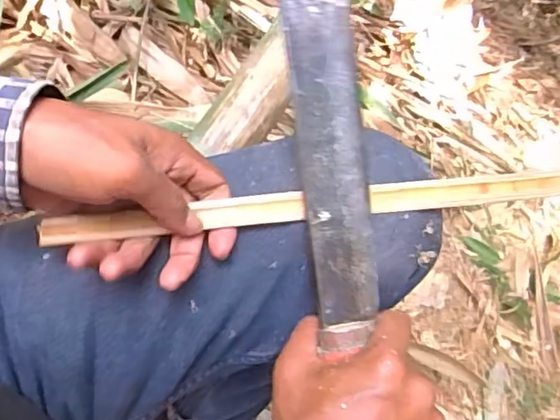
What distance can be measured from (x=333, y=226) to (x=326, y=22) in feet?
0.400

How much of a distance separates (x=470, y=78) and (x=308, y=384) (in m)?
1.890

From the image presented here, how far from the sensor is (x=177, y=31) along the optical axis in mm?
1116

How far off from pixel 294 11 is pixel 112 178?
146mm

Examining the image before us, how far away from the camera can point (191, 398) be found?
1.879 ft

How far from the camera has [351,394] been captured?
0.959 feet

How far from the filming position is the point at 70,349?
1.150 feet

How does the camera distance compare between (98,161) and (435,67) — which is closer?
(98,161)

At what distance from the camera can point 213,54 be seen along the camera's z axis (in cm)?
116.7

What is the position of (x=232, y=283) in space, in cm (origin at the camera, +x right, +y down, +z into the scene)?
(-2.9, 4.5, 35.0)

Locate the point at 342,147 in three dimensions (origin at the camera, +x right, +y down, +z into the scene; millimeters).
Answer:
(37, -37, 339)

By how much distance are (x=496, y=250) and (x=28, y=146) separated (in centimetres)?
135.3

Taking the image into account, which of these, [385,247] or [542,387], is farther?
[542,387]

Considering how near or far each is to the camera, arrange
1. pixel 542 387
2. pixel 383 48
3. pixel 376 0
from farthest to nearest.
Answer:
pixel 376 0, pixel 383 48, pixel 542 387

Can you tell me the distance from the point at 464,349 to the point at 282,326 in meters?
0.788

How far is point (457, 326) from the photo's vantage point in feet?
3.590

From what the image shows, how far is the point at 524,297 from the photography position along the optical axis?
1342 millimetres

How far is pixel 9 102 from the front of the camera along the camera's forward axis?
0.263m

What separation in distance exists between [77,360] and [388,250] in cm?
20.2

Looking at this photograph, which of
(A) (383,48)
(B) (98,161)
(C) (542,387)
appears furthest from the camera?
(A) (383,48)

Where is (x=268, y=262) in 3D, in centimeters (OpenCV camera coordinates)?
(-0.7, 3.2, 34.7)

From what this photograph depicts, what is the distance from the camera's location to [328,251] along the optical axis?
33.0cm

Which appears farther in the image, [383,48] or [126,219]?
[383,48]
